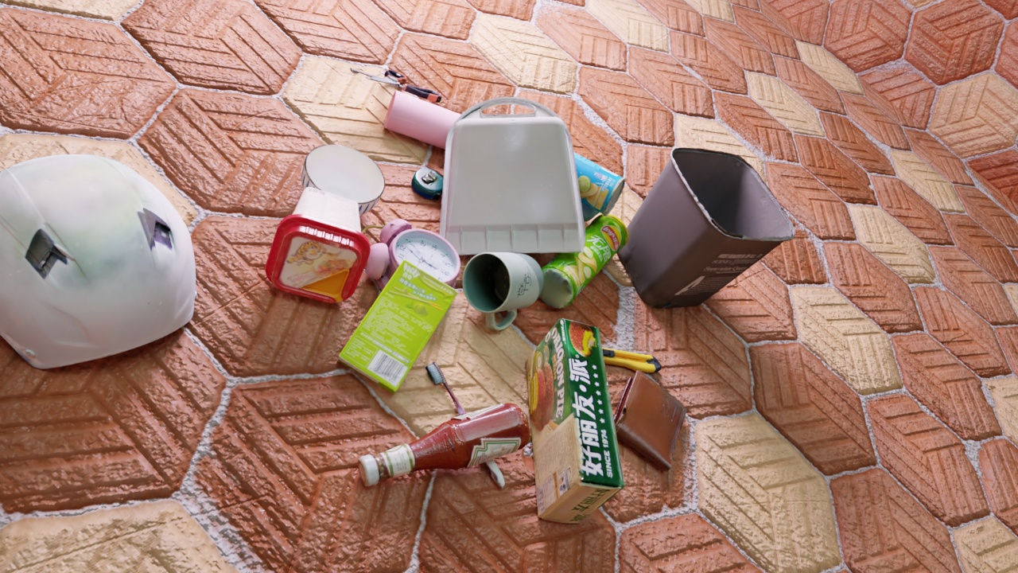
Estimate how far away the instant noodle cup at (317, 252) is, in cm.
95.4
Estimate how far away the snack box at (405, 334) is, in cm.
93.3
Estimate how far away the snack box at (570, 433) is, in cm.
94.1
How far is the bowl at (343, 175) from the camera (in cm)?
105.1
